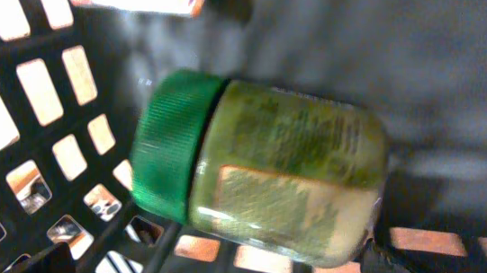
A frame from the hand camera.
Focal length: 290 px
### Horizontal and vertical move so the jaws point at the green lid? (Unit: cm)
2 cm to the left, 3 cm up.

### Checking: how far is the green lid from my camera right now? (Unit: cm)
About 10 cm.

